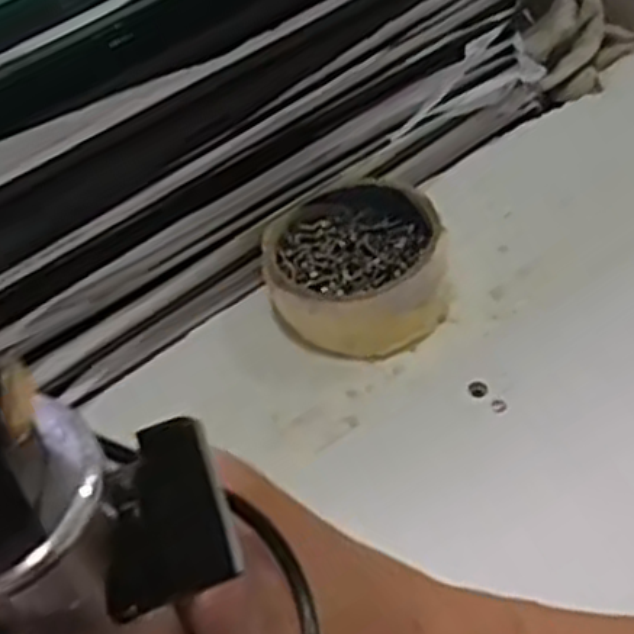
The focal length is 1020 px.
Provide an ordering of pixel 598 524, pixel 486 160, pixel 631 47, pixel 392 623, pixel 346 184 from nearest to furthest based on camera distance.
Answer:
pixel 392 623 < pixel 598 524 < pixel 346 184 < pixel 486 160 < pixel 631 47

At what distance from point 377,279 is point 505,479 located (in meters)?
0.11

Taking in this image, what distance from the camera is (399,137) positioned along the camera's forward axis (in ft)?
1.67

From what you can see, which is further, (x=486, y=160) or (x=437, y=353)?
(x=486, y=160)

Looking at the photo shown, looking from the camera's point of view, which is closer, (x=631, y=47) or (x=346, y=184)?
(x=346, y=184)

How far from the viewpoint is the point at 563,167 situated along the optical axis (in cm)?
54.5

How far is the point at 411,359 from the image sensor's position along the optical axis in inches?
18.43

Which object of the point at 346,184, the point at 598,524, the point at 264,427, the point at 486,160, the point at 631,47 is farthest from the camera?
the point at 631,47

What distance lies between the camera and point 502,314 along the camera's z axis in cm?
48.1

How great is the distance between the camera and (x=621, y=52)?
2.017ft

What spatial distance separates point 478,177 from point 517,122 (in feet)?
0.20

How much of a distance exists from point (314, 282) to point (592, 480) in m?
0.15

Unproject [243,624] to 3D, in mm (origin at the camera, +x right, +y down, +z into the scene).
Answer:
(-12, 49, 165)

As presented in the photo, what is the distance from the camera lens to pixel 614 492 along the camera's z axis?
406 millimetres

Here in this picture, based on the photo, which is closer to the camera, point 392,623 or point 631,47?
point 392,623

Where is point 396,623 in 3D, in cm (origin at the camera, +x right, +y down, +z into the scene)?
(1.5, 5.6, 19.0)

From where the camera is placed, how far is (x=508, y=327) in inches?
18.68

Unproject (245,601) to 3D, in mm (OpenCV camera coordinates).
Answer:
(-11, 45, 166)

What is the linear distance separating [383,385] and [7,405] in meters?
0.36

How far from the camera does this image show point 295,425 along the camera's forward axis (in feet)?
1.49

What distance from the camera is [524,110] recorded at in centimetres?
58.6

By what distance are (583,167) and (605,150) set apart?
2.1cm

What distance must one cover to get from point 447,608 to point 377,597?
0.02 meters
